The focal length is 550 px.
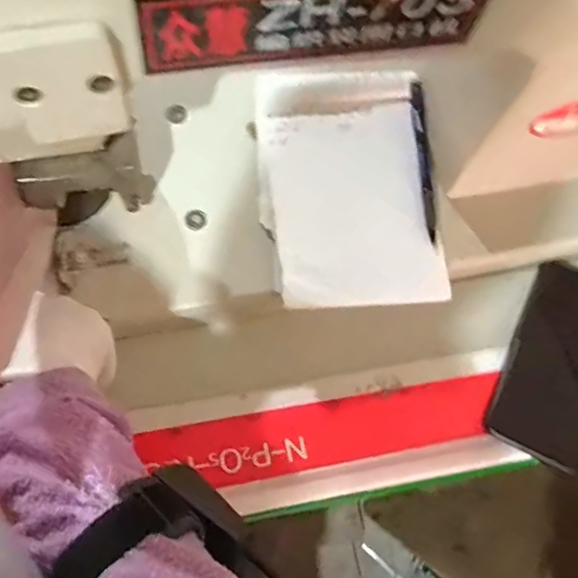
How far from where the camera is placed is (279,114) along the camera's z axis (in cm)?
45.6

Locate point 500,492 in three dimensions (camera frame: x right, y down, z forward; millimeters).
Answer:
(348, 339, 940)

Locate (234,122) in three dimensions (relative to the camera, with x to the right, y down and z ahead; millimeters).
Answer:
(-46, -138, 457)

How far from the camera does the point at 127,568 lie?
22.3 cm

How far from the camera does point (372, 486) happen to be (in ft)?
1.39

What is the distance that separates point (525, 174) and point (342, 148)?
143 millimetres

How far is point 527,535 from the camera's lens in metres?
0.86

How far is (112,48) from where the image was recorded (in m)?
0.24

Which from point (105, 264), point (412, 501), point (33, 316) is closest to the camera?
point (33, 316)

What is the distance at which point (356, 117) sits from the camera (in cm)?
46.2

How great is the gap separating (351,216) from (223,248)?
0.10 meters

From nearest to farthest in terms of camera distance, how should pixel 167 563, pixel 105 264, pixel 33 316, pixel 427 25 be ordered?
pixel 167 563 → pixel 427 25 → pixel 33 316 → pixel 105 264

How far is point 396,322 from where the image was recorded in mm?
470

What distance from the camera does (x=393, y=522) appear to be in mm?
1025

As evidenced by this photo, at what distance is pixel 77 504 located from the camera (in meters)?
0.24

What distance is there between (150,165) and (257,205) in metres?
0.09

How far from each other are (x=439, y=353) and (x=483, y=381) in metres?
0.04

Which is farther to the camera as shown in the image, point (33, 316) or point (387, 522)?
point (387, 522)

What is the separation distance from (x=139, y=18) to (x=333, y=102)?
25.0 cm

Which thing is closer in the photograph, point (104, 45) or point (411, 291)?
point (104, 45)

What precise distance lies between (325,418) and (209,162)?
8.84 inches

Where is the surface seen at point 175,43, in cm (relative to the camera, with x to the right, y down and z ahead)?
(-5.3, -11.3, 25.3)

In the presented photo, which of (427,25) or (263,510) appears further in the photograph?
(263,510)
